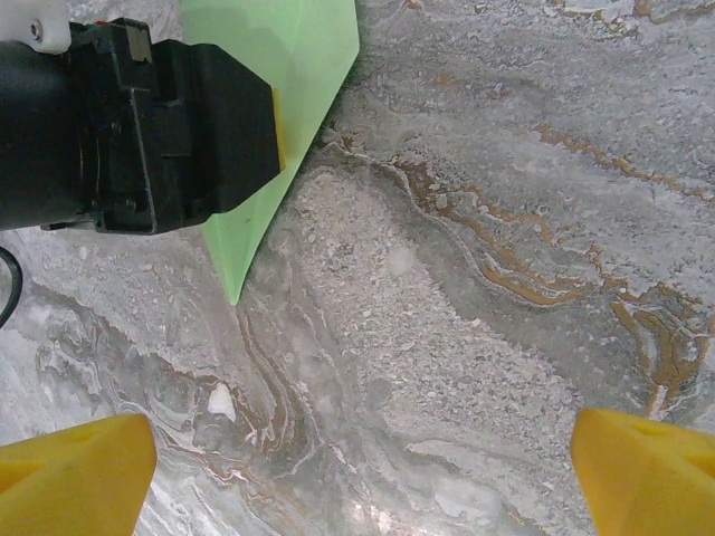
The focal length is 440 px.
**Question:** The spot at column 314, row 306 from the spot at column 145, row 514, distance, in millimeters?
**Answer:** 179 mm

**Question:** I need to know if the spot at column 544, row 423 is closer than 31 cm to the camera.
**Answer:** Yes

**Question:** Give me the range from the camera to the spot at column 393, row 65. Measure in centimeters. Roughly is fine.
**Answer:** 19 cm

